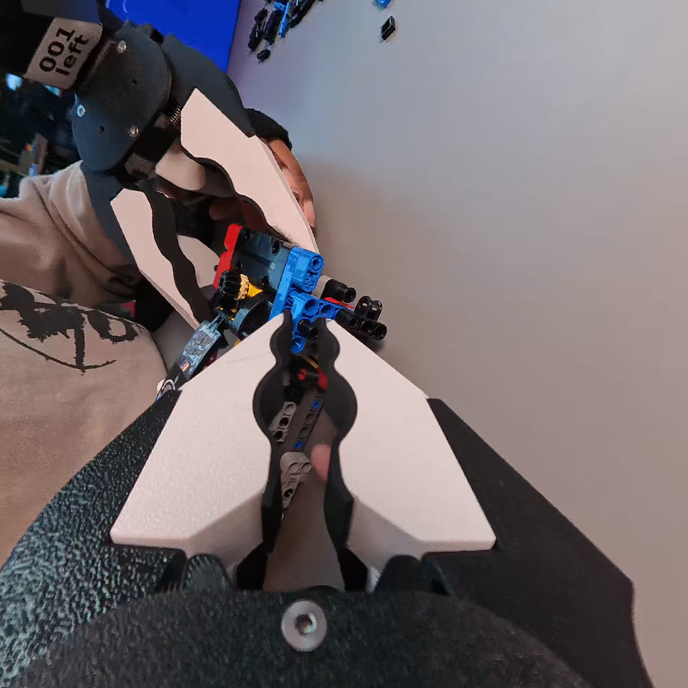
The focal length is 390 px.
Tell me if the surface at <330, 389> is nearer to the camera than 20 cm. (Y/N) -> Y
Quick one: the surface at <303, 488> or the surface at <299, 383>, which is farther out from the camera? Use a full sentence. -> In this photo, of the surface at <299, 383> and the surface at <303, 488>, the more distant one is the surface at <303, 488>.
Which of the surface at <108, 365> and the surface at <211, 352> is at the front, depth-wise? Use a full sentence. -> Looking at the surface at <108, 365> and the surface at <211, 352>, the camera sits closer to the surface at <211, 352>.
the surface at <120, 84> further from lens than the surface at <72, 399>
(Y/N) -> N
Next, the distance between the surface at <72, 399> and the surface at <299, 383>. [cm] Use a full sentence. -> The distance of the surface at <72, 399> from the surface at <299, 383> is about 22.5 cm.
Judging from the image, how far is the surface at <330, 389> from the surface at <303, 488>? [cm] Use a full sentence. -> The distance from the surface at <330, 389> to the surface at <303, 488> is 11.6 cm.
